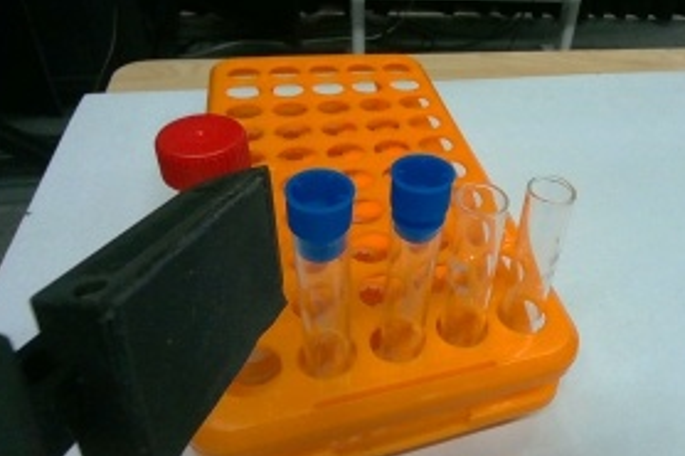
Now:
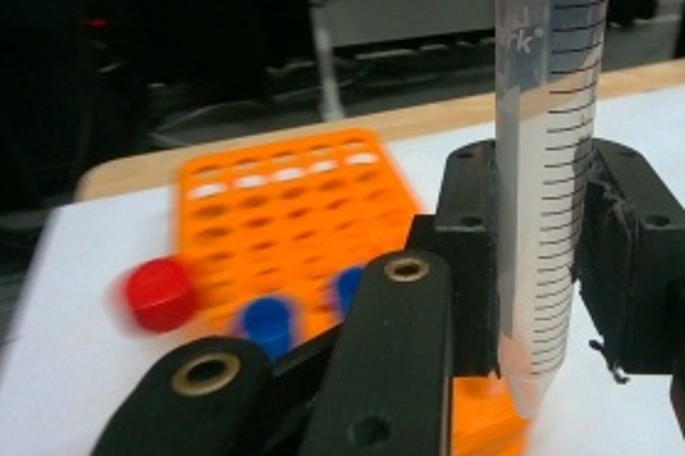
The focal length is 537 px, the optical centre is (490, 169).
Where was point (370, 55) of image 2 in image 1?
[402, 13]
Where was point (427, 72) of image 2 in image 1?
[457, 38]
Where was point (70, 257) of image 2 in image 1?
[93, 143]
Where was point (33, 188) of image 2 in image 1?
[54, 95]
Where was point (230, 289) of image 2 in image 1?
hidden
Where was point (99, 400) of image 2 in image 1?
hidden
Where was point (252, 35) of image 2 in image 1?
out of view
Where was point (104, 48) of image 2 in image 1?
out of view
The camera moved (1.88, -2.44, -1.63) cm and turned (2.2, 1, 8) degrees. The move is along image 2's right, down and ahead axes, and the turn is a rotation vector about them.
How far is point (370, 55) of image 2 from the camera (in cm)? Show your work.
Match in image 1: (402, 13)
Lens distortion: small
Without the rotation = (402, 13) rotated by (-2.2, -1, -8) degrees = (374, 49)
Shift in y = 49 − 55 = -6 px, too small to triangulate
Estimated depth ≈ 225.4 cm
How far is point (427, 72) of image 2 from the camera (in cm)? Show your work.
Match in image 1: (457, 38)
Lens distortion: small
Without the rotation = (457, 38) rotated by (-2.2, -1, -8) degrees = (432, 66)
Shift in y = 66 − 72 = -6 px, too small to triangulate
Estimated depth ≈ 217.6 cm
